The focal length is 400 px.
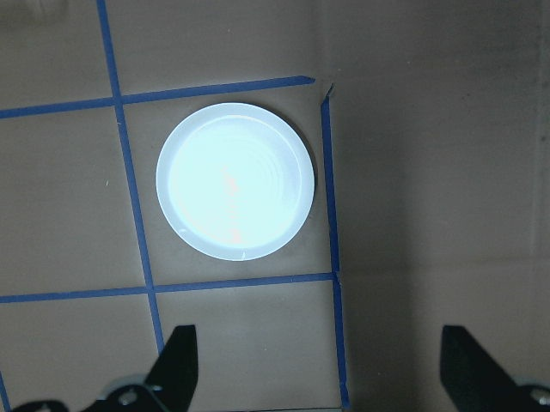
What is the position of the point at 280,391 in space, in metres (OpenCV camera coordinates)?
(0.003, 0.252, 0.539)

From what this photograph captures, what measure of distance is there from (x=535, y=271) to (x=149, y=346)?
50.2cm

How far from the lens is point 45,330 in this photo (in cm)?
53.9

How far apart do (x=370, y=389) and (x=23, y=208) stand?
0.508 m

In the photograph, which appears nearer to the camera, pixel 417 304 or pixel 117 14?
pixel 117 14

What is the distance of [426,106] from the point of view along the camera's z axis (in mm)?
448

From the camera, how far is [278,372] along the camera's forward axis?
533 mm

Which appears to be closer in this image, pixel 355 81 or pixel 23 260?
pixel 355 81

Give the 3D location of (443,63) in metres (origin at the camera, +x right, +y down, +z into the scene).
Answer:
(0.181, -0.158, 0.437)

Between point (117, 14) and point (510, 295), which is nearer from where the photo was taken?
point (117, 14)

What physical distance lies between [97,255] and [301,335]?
282 mm

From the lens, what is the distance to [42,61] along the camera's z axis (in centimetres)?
46.1

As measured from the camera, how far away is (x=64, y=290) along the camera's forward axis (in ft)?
1.719

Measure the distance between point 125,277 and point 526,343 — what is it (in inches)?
20.47

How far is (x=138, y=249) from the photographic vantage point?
1.659 ft

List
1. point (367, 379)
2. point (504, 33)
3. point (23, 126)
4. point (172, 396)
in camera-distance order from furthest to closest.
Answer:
point (367, 379) > point (23, 126) > point (504, 33) > point (172, 396)

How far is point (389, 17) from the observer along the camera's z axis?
0.430 meters

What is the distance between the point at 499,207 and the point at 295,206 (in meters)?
0.241

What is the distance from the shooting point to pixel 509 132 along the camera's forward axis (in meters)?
0.449

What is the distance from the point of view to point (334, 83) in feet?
1.470

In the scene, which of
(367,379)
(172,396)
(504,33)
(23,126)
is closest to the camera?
(172,396)

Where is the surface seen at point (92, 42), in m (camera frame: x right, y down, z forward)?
(-0.212, -0.187, 0.453)

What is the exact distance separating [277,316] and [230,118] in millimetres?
256
